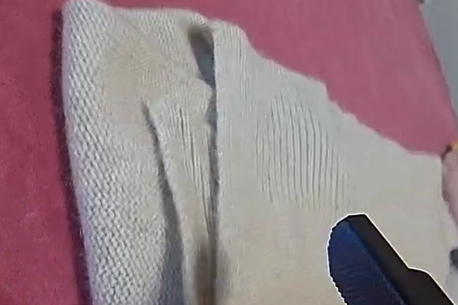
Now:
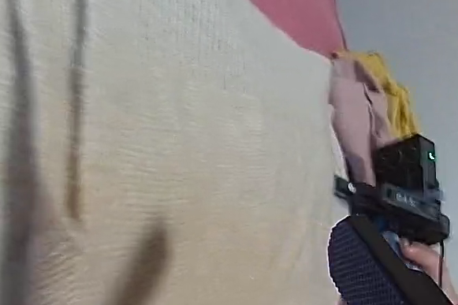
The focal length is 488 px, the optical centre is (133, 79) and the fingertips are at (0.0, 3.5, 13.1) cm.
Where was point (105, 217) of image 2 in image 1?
out of view
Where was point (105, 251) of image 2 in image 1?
out of view
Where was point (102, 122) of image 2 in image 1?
[234, 256]
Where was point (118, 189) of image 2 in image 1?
out of view
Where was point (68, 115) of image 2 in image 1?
[208, 253]
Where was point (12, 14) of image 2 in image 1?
[161, 177]
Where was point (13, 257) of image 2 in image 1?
out of view
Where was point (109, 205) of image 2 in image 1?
out of view
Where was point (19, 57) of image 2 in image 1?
[169, 211]
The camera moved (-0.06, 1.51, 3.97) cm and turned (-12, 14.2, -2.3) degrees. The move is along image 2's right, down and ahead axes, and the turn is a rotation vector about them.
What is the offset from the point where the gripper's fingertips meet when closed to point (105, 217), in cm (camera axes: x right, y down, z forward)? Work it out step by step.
Match in image 1: out of view, so can't triangulate
Estimated depth ≈ 14.1 cm
Right of the camera = (x − centre x) × depth ÷ focal length = (105 − 133) × 14.1 ÷ 488 = -0.8 cm
Down from the camera = (y − centre y) × depth ÷ focal length = (217 − 79) × 14.1 ÷ 488 = 4.0 cm
Offset = (right, down, depth) − fingertips = (-0.8, 4.0, 14.1) − (0.0, 3.5, 13.1) = (-0.8, 0.5, 1.0) cm
Would closing now pinch that exact spot? maybe
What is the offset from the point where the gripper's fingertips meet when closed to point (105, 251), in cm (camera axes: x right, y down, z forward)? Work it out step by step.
Match in image 1: out of view, so can't triangulate
Estimated depth ≈ 13.7 cm
Right of the camera ≈ -0.8 cm
Down from the camera ≈ 5.0 cm
Offset = (right, down, depth) − fingertips = (-0.8, 5.0, 13.7) − (0.0, 3.5, 13.1) = (-0.8, 1.5, 0.6) cm
Would closing now pinch that exact spot? maybe
